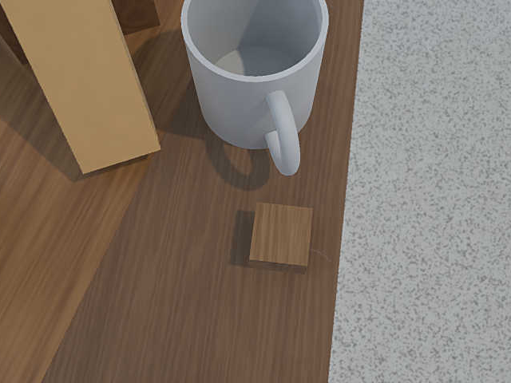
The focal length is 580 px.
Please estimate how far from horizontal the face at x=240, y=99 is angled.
89 degrees

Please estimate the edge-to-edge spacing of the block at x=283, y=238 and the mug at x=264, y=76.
0.6 inches

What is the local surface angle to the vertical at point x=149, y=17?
0 degrees

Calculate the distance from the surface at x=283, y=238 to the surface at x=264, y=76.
3.5 inches

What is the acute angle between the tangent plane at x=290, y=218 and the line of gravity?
90 degrees

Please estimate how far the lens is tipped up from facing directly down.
19 degrees

